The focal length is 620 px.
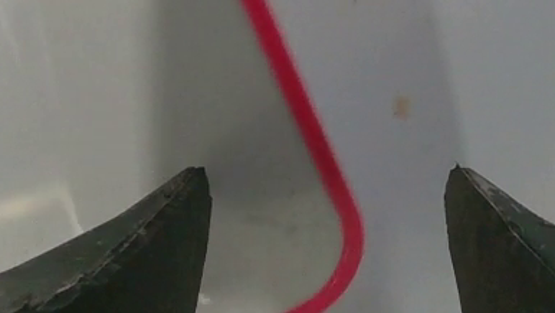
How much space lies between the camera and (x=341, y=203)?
0.16m

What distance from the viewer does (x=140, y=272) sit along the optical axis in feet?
0.32

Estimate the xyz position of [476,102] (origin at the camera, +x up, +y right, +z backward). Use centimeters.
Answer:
(1.5, 5.5, -16.5)

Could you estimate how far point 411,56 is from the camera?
15.7cm

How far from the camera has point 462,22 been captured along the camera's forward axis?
16.2 cm

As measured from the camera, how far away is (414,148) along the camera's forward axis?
15.8 cm

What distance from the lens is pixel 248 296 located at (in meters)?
0.16

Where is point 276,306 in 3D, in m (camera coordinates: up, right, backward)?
(-0.039, 0.000, -0.165)

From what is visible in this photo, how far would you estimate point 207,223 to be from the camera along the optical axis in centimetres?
14.5

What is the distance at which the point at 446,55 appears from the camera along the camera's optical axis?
0.523ft

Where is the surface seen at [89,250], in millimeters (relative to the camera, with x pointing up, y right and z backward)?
(-14, -28, -97)

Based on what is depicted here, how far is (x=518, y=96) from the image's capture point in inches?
6.62
